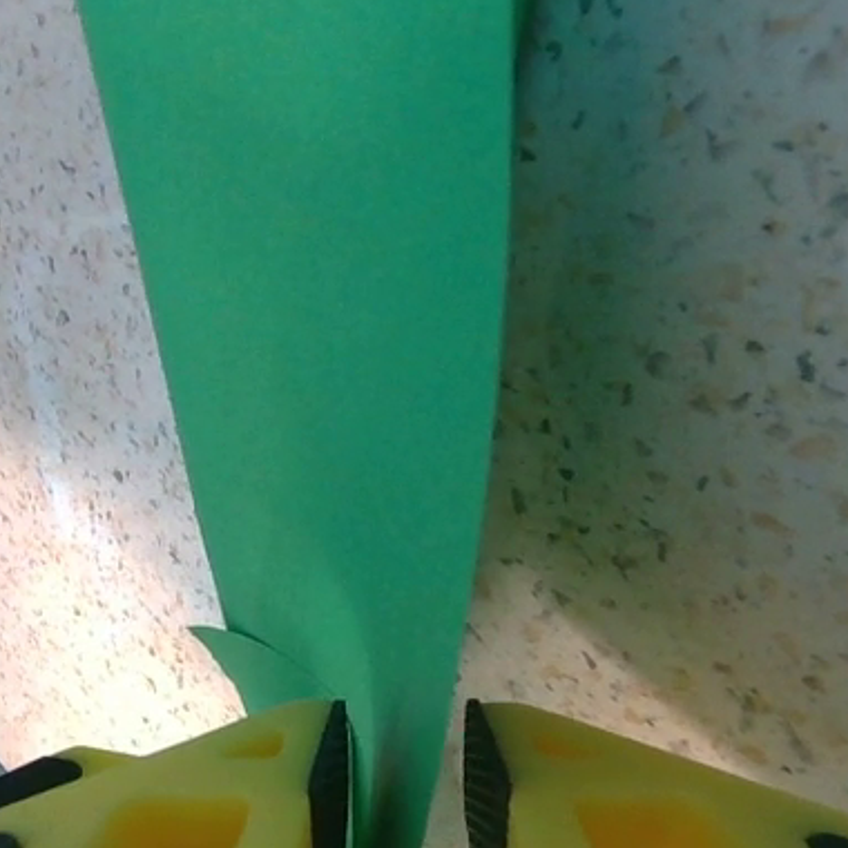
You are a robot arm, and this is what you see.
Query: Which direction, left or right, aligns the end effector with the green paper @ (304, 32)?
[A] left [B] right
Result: A
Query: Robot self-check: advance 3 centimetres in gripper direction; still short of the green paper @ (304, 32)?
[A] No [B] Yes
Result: B
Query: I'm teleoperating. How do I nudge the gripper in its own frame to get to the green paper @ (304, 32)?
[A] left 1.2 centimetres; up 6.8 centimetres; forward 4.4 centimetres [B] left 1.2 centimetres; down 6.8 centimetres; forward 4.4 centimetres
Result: A
